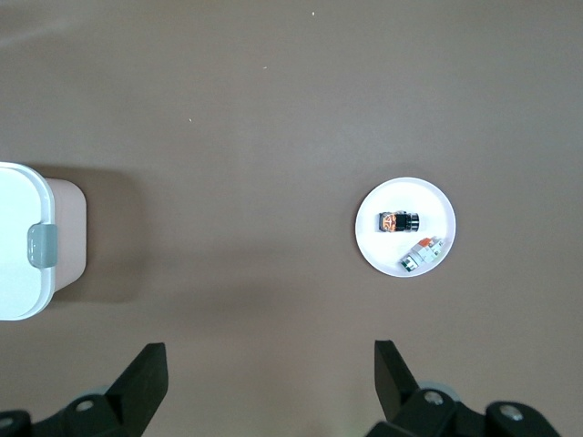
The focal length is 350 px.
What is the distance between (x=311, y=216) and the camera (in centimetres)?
66.4

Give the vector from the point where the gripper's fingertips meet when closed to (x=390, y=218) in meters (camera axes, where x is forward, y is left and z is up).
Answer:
(0.479, -0.187, 0.063)

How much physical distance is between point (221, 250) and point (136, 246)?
16.5cm

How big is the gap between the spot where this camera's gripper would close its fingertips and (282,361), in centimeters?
57.1

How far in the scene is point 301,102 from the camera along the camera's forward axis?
645mm

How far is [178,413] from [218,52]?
70.5 centimetres

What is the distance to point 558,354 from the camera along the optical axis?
685mm

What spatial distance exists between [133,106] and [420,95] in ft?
1.735

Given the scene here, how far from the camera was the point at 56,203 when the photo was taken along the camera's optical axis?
0.533 m

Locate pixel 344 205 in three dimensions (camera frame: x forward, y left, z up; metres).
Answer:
(0.662, -0.096, 0.027)

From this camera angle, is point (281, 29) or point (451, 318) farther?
point (451, 318)

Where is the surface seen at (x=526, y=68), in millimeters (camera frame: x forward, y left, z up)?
(636, -425, 276)

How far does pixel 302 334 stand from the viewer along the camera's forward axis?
0.685m

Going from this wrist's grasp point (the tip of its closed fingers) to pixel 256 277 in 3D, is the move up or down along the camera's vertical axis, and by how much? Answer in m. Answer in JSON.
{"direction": "down", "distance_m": 0.050}

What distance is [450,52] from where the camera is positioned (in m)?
0.635

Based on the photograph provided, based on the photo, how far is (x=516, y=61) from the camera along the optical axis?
0.635 metres

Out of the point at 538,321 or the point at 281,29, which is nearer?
the point at 281,29

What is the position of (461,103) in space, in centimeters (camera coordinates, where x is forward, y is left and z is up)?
(64.3, -30.8, 21.4)

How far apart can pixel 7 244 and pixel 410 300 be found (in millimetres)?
677

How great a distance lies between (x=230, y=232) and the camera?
2.192 feet

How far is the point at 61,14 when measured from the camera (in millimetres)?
634

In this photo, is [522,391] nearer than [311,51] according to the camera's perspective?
No

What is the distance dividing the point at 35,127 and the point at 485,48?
0.844m

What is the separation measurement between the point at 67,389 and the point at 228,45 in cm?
74.0

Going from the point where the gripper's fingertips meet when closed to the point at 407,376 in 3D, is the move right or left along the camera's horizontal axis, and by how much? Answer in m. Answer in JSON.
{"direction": "right", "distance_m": 0.049}
